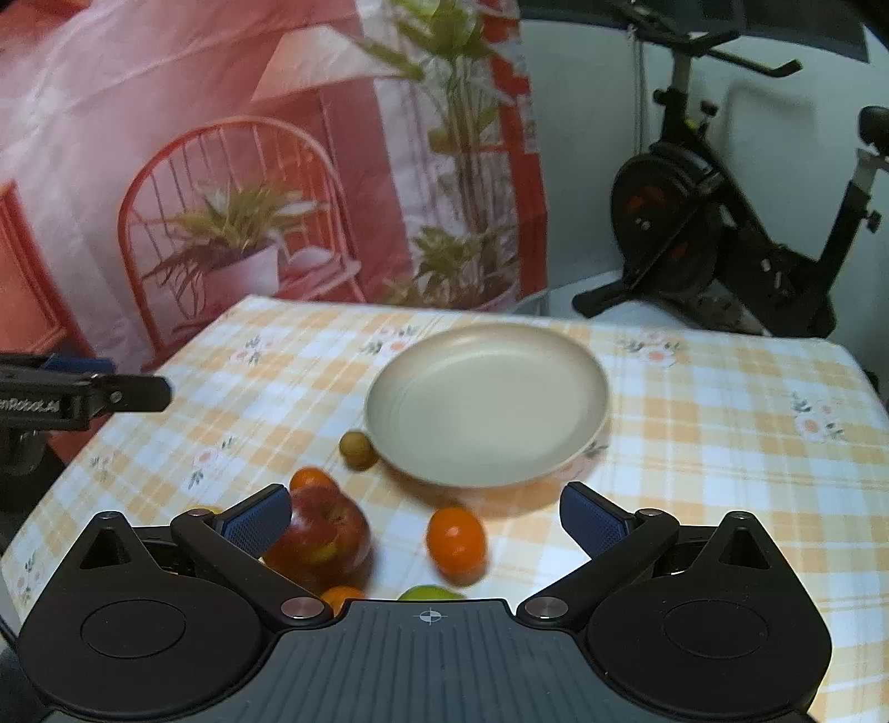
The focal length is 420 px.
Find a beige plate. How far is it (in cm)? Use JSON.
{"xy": [486, 405], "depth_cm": 34.0}
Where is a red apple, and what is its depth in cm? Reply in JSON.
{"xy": [325, 543], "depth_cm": 21.3}
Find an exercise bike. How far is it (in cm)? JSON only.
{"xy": [687, 227], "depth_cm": 95.2}
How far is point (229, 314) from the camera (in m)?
0.618
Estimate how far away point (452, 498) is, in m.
0.281
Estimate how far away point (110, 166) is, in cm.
44.2
